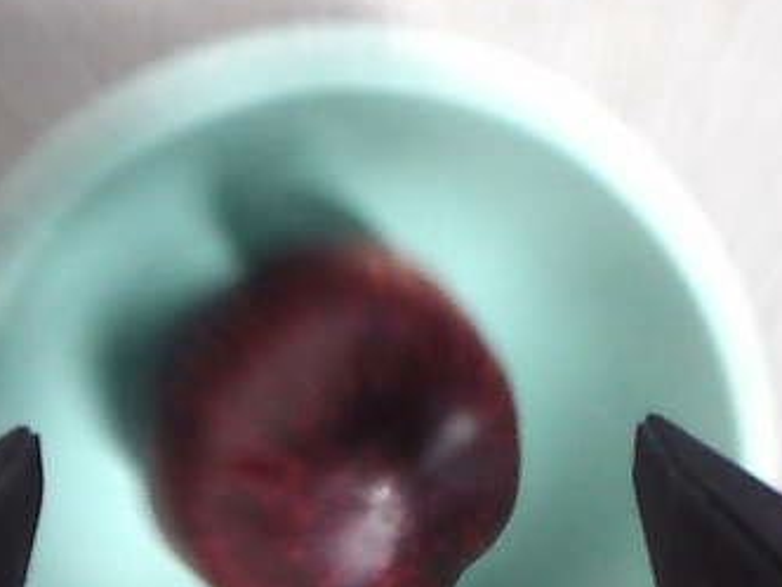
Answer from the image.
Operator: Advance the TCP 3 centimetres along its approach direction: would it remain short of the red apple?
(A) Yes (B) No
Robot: B
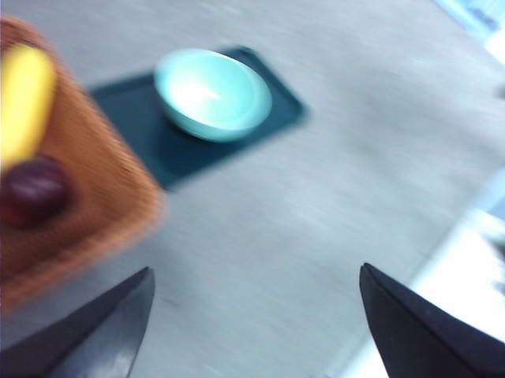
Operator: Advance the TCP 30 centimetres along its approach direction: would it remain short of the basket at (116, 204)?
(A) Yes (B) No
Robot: B
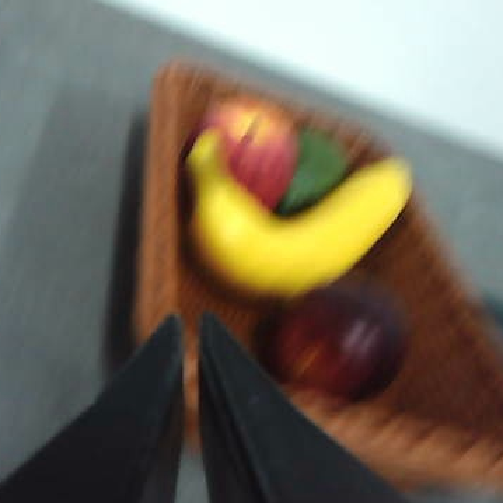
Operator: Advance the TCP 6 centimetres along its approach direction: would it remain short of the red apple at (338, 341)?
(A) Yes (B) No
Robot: A
